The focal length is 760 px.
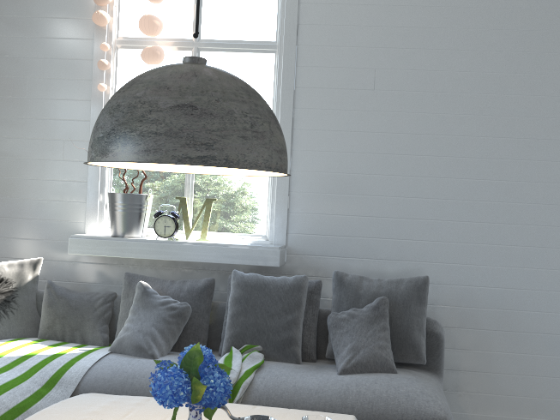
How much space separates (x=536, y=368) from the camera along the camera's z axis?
16.9ft

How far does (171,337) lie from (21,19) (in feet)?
8.78

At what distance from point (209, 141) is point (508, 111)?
3.69 meters

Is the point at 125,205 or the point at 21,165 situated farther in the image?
the point at 21,165

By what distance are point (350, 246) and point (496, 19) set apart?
187 cm

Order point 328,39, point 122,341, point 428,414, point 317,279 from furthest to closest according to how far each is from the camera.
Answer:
1. point 328,39
2. point 317,279
3. point 122,341
4. point 428,414

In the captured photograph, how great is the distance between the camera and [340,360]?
4.51 metres

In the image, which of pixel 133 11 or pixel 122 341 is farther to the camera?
pixel 133 11

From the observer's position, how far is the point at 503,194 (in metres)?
5.20

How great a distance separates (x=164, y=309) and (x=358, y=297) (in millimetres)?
1236

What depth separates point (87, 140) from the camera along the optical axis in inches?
221

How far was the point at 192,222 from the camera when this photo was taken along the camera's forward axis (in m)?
5.57

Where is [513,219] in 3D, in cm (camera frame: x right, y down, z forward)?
(161, 7, 519)

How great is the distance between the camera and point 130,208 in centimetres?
530

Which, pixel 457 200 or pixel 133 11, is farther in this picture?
pixel 133 11

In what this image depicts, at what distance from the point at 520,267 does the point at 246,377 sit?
2.14 m

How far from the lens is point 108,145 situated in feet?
6.70

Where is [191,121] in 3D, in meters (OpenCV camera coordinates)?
(-0.23, -0.23, 1.99)

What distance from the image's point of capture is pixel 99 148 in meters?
2.07

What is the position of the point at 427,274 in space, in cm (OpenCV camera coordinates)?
(103, 45, 526)

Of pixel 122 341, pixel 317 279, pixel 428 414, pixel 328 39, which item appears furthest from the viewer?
pixel 328 39

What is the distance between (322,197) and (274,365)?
136 centimetres

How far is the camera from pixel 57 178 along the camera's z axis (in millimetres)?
5641
